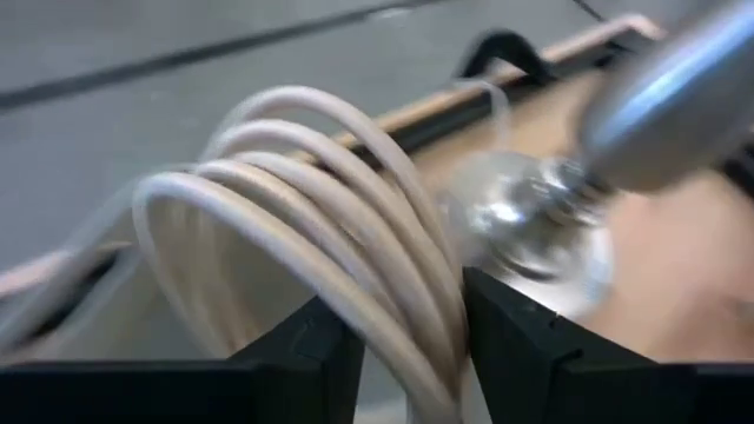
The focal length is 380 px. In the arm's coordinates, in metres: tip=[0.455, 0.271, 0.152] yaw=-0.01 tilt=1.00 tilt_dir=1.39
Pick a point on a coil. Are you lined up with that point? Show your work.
Coil: at (412, 296)
Going straight down, the gripper lands at: (415, 281)
Offset right in the image ≈ -0.009 m
Offset up in the image ≈ -0.015 m
Image right, in the arm's axes = (cos(yaw), sin(yaw)) = (cos(-0.01), sin(-0.01)) = (1.000, -0.010)
Image up, in the arm's axes = (-sin(yaw), cos(yaw)) = (0.010, 1.000)
Move = offset right * image right + offset up * image up = -0.009 * (1.000, -0.010) + (-0.015) * (0.010, 1.000) = (-0.009, -0.015) m
Goal = tip + move = (0.455, 0.271) + (-0.009, -0.015) = (0.446, 0.256) m
Distance to move = sqrt((-0.009)^2 + (-0.015)^2) = 0.017 m
Lined up (within 0.02 m)? 0.017 < 0.02, so yes
